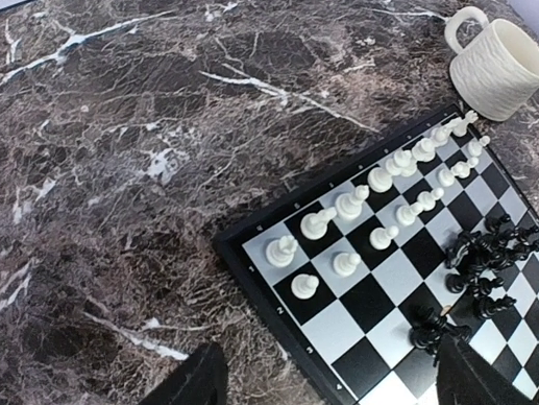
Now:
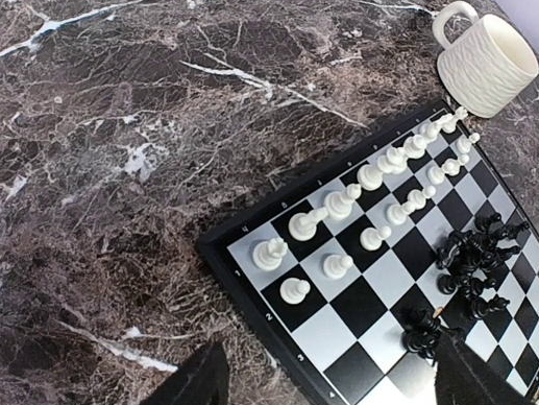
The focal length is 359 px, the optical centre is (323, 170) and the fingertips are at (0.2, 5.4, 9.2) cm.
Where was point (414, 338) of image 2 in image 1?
[421, 334]
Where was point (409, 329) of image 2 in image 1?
[416, 326]
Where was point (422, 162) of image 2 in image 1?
[432, 165]
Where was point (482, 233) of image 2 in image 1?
[491, 234]
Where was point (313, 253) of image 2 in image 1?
[324, 251]
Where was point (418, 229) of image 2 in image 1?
[427, 229]
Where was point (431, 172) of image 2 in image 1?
[441, 175]
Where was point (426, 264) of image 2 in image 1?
[435, 263]
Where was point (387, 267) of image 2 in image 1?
[395, 266]
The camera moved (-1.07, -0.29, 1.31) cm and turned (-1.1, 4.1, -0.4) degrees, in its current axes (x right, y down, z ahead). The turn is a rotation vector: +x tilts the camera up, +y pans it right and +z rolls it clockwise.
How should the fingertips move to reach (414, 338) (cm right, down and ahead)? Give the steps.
Same point in image 1: (421, 334)
Lens distortion: large, but it has little effect on this depth
Corrected for the turn = (421, 334) rotated by (1.1, -4.1, 0.4) degrees = (392, 324)
Disparity in x = 392 - 414 = -22 px
Pixels from centre = 392 - 323 = 69 px
Depth = (focal length * move right - pixels from centre * move ahead) / disparity = (359 * (-1.07) - 69 * 1.31) / (-22) = (-384.13 - 90.39) / (-22) = -474.52 / (-22) = 21.6 cm
Right of the camera ~ 6.1 cm
Down from the camera ~ 11.2 cm
Offset = (right, down, depth) - fingertips = (6.1, 11.2, 21.6) - (0.2, 5.4, 9.2) = (5.9, 5.8, 12.4) cm
Between the fingers? no
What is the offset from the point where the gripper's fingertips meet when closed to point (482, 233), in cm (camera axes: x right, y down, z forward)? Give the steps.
Same point in image 1: (491, 234)
Lens distortion: too large to triangulate
Estimated depth ~ 28.7 cm
Right of the camera ~ 13.8 cm
Down from the camera ~ 5.4 cm
Offset = (right, down, depth) - fingertips = (13.8, 5.4, 28.7) - (0.2, 5.4, 9.2) = (13.6, 0.0, 19.5) cm
Between the fingers? no
